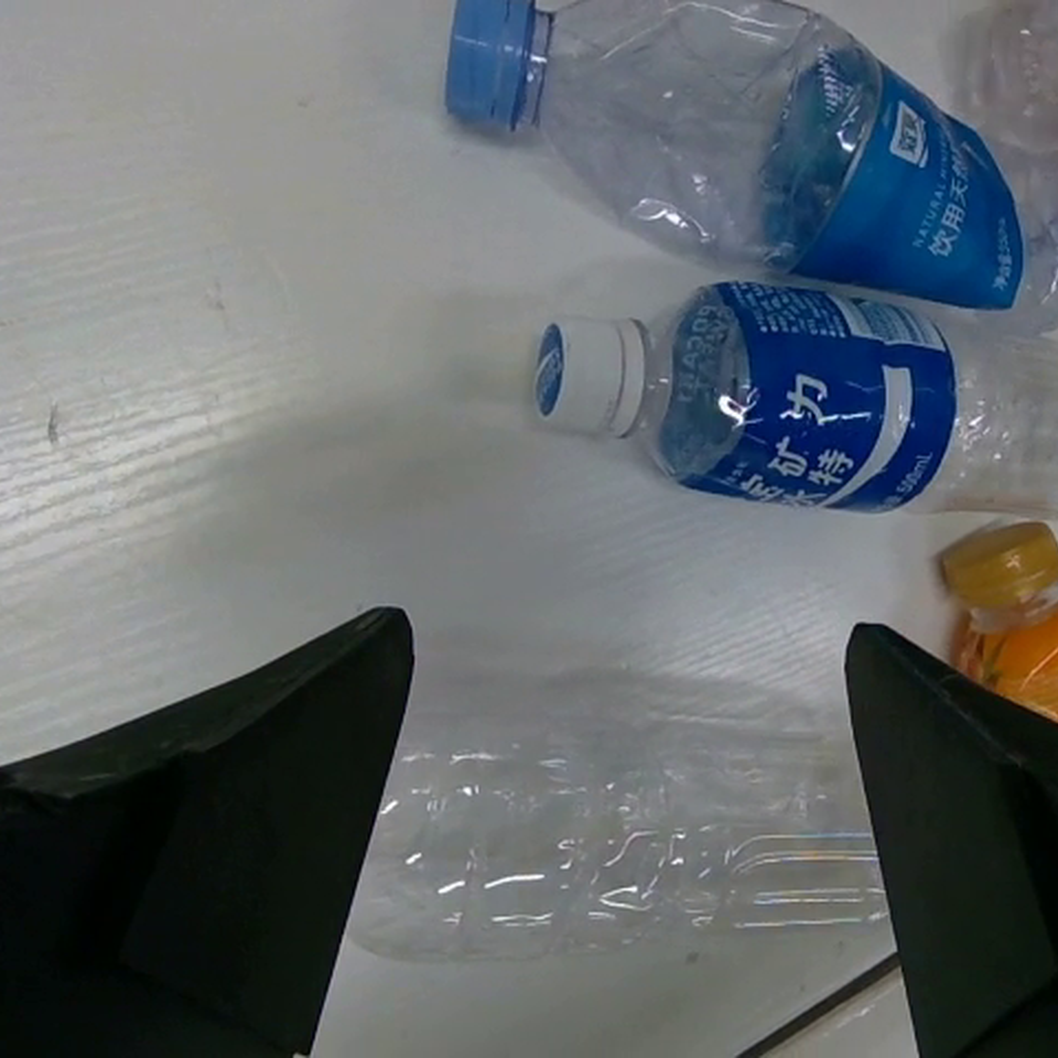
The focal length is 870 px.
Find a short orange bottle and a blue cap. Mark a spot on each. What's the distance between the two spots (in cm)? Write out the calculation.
Short orange bottle: pixel (1039, 640), depth ≈ 30.0 cm
Blue cap: pixel (490, 49), depth ≈ 21.5 cm
Gap across the image ≈ 23.5 cm
Depth gap = 30.0 − 21.5 = 8.5 cm
Straight-line distance = √(gap across the image² + depth gap²) = √(23.5² + 8.5²) = 25.0 cm
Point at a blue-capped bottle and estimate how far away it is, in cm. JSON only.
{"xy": [735, 126], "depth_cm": 28.0}
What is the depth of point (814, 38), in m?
0.245
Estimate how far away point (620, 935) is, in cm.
28.5
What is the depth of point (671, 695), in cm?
28.6
